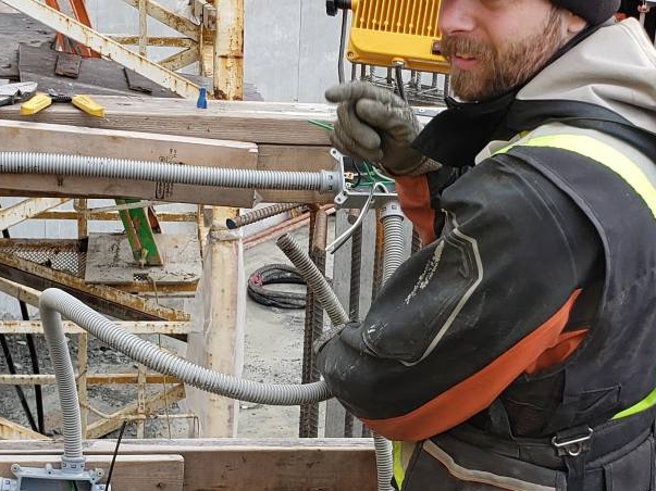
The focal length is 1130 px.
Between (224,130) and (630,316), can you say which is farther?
(224,130)

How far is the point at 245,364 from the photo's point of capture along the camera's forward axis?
32.2 feet

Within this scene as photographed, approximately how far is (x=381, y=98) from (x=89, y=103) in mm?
863

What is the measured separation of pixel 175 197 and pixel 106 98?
461 millimetres

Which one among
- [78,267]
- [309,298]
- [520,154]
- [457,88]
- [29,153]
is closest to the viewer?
[520,154]

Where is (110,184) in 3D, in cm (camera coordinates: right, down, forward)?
(-50, -14, 263)

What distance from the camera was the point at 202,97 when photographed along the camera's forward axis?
9.96ft

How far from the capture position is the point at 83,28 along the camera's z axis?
4.67m

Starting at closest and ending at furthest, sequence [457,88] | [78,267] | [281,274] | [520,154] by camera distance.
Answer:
[520,154]
[457,88]
[78,267]
[281,274]

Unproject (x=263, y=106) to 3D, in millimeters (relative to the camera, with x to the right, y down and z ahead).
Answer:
(-164, -354, 2894)

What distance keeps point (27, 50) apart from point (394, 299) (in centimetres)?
341

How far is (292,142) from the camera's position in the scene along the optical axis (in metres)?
2.76

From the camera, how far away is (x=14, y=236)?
32.5ft

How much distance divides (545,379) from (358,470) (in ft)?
3.27

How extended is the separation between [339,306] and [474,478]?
2.32ft

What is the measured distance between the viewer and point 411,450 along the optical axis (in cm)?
210

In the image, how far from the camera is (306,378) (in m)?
3.62

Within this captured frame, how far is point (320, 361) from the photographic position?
6.66ft

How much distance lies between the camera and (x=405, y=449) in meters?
2.13

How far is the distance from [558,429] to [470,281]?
1.14ft

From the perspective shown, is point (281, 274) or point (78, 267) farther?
point (281, 274)

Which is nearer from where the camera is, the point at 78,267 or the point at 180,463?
the point at 180,463

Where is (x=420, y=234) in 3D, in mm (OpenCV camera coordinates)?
(205, -25, 2504)
